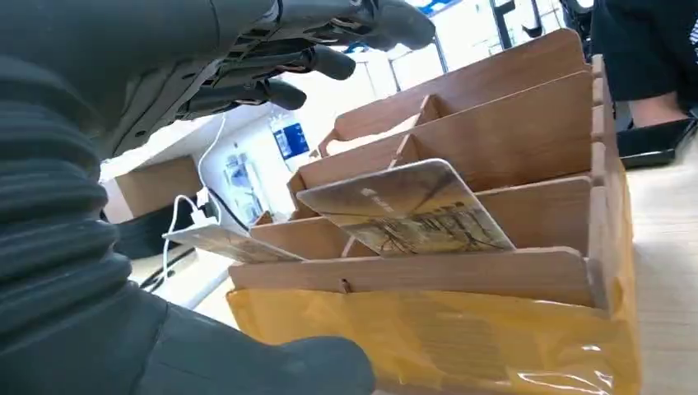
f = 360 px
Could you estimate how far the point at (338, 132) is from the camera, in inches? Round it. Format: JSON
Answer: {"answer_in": 14}
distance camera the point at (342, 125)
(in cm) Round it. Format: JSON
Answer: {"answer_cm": 34}
